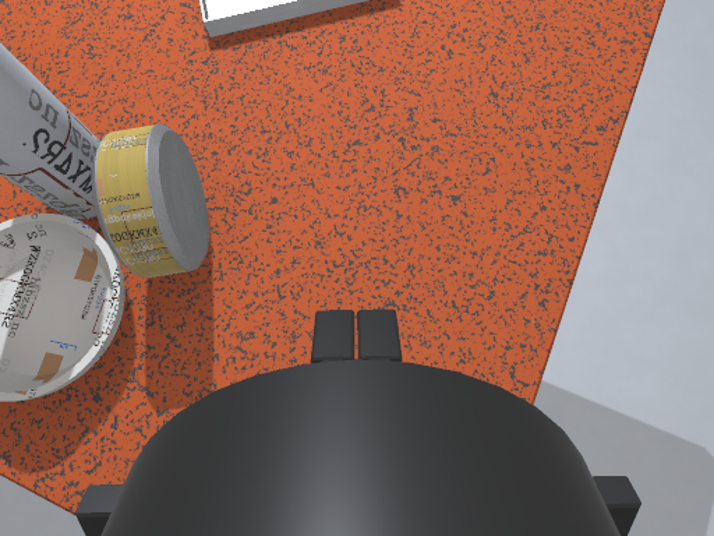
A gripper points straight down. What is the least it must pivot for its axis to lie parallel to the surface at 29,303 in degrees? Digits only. 90
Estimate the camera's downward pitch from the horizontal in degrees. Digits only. 73
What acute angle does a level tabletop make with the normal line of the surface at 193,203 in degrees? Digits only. 0
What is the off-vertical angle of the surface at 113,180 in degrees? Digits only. 82
